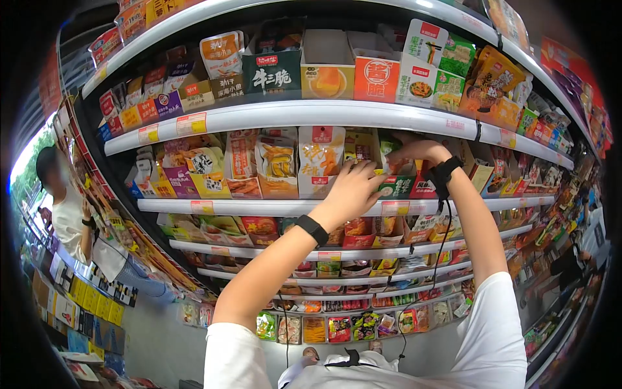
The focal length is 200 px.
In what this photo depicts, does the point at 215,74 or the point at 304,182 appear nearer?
the point at 215,74

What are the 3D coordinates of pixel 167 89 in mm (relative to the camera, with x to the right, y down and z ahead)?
(-308, -219, 285)

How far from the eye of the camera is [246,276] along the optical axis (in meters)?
0.267

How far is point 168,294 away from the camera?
1.042 m

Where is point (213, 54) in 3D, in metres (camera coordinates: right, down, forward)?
(-0.159, -0.218, 0.222)

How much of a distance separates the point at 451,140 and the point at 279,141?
0.461m

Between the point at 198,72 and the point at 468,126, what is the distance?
54.1cm

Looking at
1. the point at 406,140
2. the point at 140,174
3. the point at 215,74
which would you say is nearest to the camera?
the point at 215,74

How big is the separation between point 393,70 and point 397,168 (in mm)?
228

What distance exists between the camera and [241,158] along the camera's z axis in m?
0.428

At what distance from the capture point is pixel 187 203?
1.461 ft

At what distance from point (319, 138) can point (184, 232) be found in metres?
0.548

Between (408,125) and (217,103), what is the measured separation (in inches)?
13.01

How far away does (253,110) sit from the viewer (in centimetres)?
29.1

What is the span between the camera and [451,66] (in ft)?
0.731

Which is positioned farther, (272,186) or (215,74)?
(272,186)

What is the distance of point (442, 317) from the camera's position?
105.3 centimetres

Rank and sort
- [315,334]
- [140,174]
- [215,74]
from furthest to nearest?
[315,334]
[140,174]
[215,74]

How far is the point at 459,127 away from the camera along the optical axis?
0.273 m

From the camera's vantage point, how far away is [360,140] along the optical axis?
456mm

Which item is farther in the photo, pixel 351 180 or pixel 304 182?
pixel 304 182

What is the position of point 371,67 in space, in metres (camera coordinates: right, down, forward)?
(0.082, -0.187, 0.241)

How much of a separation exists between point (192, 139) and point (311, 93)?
29.7 cm
